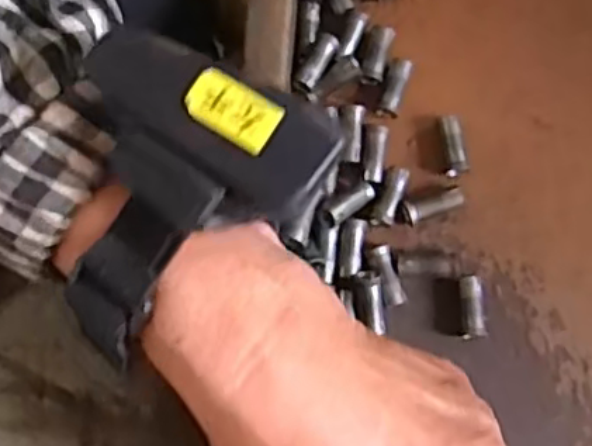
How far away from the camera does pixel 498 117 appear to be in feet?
1.192

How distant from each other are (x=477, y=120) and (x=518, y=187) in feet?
0.113

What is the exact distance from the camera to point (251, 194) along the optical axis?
23.0cm

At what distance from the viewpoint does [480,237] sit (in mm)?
354

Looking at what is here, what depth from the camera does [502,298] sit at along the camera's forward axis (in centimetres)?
34.2

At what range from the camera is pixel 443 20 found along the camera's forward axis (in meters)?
0.365

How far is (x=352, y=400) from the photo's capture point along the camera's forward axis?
25.0 cm

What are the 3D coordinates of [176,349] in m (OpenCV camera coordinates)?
(-0.033, 0.035, 0.242)

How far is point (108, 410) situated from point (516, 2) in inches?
9.65

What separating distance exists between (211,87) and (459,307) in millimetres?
160

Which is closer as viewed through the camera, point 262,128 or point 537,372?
point 262,128

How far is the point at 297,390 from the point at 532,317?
14.1 cm

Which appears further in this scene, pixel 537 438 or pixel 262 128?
pixel 537 438

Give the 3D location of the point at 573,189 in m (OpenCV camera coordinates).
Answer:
(0.120, -0.014, 0.357)

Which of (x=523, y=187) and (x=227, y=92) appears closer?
(x=227, y=92)

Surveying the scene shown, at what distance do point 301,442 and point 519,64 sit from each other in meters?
0.205

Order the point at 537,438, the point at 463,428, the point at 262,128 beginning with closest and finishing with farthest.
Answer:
the point at 262,128
the point at 463,428
the point at 537,438

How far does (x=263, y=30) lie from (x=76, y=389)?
0.528ft

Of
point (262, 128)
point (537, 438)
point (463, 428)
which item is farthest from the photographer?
point (537, 438)

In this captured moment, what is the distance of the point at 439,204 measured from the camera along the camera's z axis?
1.133 ft

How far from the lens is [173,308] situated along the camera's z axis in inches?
9.56

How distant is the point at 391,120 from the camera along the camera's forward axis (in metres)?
0.355

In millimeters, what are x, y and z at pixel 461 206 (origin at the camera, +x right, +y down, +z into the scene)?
(70, -7, 350)
